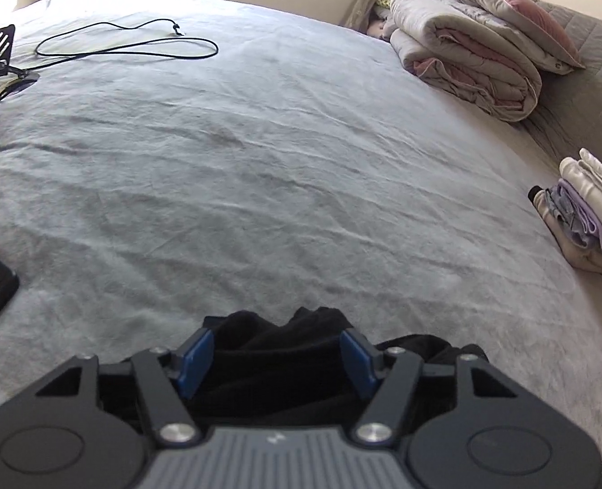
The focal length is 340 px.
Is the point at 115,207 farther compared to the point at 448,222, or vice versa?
the point at 448,222

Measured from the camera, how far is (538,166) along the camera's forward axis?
0.710m

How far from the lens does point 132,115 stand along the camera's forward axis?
0.320 m

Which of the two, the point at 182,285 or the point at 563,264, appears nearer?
the point at 182,285

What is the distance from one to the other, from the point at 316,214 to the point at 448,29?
34.74 inches

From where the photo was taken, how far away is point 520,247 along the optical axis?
388 mm

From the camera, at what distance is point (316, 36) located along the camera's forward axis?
87.8 centimetres

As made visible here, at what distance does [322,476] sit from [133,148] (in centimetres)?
31.3

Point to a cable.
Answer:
(123, 45)

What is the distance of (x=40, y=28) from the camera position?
1.720 ft

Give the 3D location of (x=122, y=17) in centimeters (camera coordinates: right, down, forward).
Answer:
(-45.6, -61.2, 64.2)

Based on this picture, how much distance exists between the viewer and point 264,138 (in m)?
0.357

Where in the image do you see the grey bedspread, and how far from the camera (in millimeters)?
(280, 142), 361 millimeters

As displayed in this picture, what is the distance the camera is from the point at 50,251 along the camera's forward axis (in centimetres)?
18.3

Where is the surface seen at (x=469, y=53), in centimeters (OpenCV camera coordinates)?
(52.8, -58.6, 81.1)

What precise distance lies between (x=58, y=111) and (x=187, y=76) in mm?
200

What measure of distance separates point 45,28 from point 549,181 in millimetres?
1328

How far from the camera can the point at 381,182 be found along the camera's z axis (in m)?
0.370

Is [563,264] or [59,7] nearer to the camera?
[563,264]
